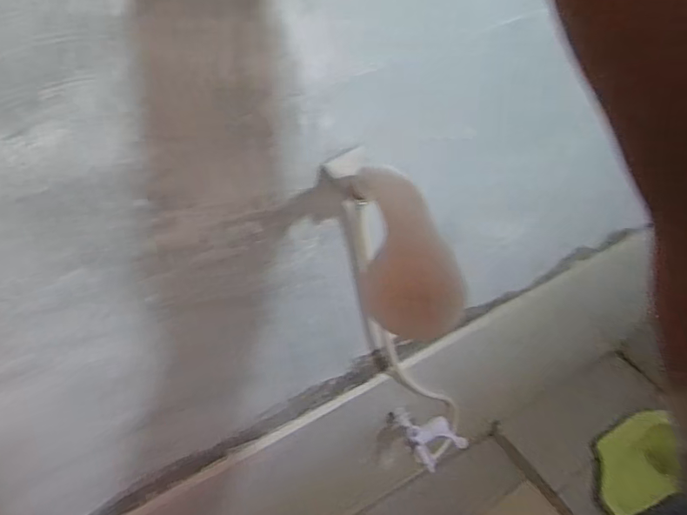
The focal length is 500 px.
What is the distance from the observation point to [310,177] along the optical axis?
47.9cm

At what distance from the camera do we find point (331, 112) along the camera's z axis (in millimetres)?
796

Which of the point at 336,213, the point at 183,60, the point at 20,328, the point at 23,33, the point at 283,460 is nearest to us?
the point at 23,33

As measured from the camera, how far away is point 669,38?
0.142m

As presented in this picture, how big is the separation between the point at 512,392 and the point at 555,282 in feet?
1.291

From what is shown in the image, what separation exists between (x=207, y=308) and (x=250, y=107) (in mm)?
261

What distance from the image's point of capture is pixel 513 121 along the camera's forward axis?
2.071 feet

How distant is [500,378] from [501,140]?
69.3 centimetres

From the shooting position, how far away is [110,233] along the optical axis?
16.11 inches

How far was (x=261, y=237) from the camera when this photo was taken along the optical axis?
0.510m

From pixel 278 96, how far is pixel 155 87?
3.71 inches

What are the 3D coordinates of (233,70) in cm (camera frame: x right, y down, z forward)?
(-8.0, -13.6, 36.2)

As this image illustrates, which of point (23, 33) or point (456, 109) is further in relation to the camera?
point (456, 109)

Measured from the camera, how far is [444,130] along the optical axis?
715mm

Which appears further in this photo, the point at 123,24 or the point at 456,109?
the point at 456,109

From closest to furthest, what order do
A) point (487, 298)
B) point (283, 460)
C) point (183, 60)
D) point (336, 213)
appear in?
1. point (183, 60)
2. point (336, 213)
3. point (487, 298)
4. point (283, 460)

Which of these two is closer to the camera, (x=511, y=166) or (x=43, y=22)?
(x=43, y=22)

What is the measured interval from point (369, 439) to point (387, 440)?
50 millimetres

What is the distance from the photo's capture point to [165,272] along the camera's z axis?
18.86 inches

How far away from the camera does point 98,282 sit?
445 mm

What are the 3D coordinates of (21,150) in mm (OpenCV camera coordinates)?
(-213, -71, 330)

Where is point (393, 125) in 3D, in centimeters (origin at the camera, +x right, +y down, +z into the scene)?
(7.6, -20.1, 76.0)

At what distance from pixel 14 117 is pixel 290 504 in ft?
4.387
